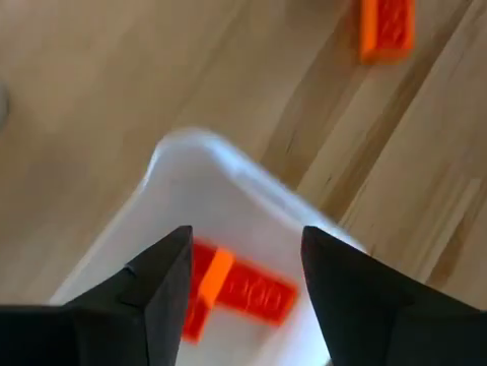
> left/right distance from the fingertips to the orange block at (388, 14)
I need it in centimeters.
Approximately 11.9cm to the right.
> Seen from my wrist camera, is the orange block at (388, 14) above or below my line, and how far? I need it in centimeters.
About 9.4cm up.
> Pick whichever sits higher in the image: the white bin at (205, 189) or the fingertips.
In the image, the white bin at (205, 189) appears higher than the fingertips.
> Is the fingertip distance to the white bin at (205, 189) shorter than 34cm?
Yes.
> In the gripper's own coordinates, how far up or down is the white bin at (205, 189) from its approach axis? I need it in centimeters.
The gripper should go 3.3cm down.
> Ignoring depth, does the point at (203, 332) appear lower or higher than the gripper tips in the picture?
In the picture, the point at (203, 332) appears lower than the gripper tips.
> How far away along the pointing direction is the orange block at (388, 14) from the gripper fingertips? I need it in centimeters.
Roughly 18.9cm.
